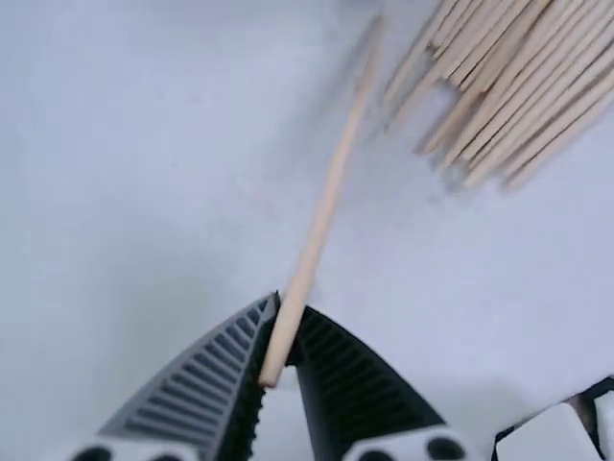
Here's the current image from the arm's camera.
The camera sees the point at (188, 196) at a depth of 26.5 cm.
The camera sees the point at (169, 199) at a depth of 26.8 cm.
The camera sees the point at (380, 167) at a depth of 23.3 cm.
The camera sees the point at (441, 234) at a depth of 23.4 cm.
